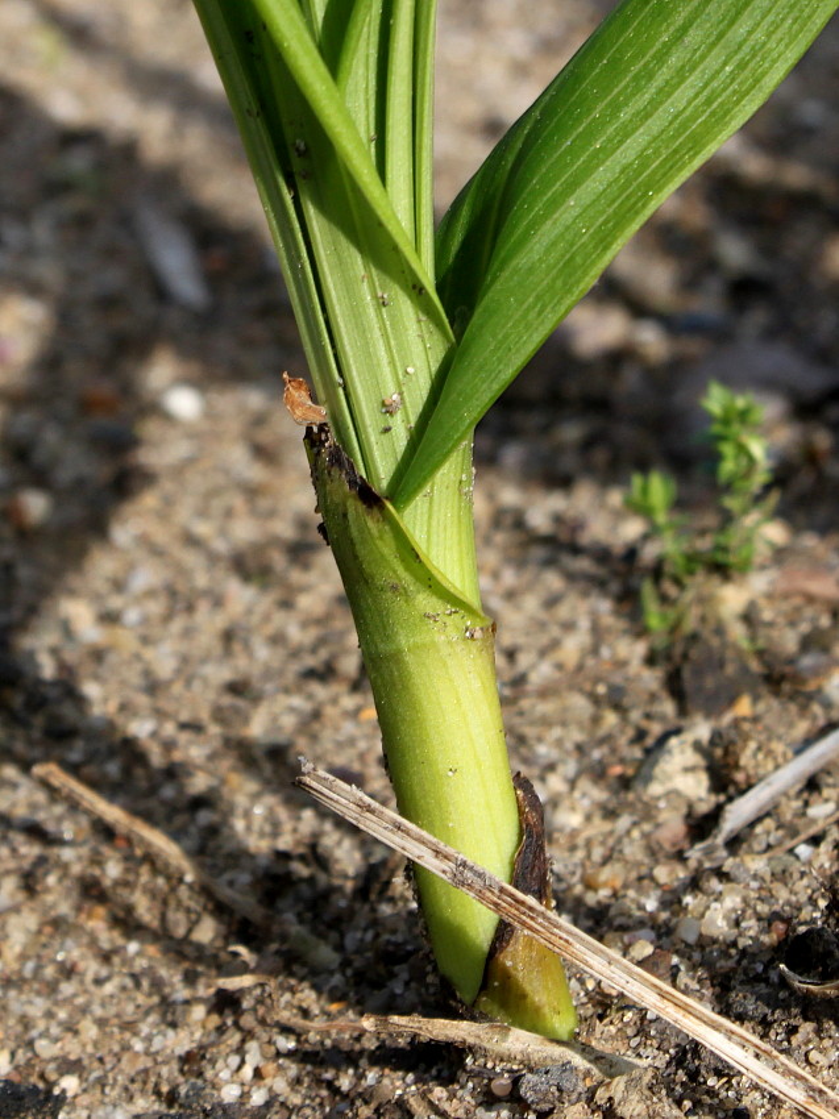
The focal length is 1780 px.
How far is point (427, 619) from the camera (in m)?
0.165
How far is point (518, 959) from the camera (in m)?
0.172
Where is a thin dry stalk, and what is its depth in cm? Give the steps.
Position in the image: (150, 843)
Opposite edges: (34, 766), (274, 924)
Size in pixels = √((274 - 34)² + (924 - 766)²) = 287 px
Real size ≈ 3.4 cm
Distance from the camera = focal length · real size / size in pixels = 1780 · 3.4 / 287 = 21.1 cm
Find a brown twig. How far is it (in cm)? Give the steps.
Position in the image: (478, 1040)
Opposite edges: (275, 1019), (642, 1066)
Size in pixels = √((642 - 275)² + (1066 - 1019)²) = 370 px
Real size ≈ 3.6 cm
Distance from the camera = focal length · real size / size in pixels = 1780 · 3.6 / 370 = 17.3 cm
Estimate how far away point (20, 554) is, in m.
0.279
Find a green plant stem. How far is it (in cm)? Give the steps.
Position in the image: (433, 728)
Opposite edges: (323, 428), (528, 1023)
Size in pixels = √((528 - 323)² + (1023 - 428)²) = 629 px
Real size ≈ 6.0 cm
Distance from the camera = focal length · real size / size in pixels = 1780 · 6.0 / 629 = 17.0 cm
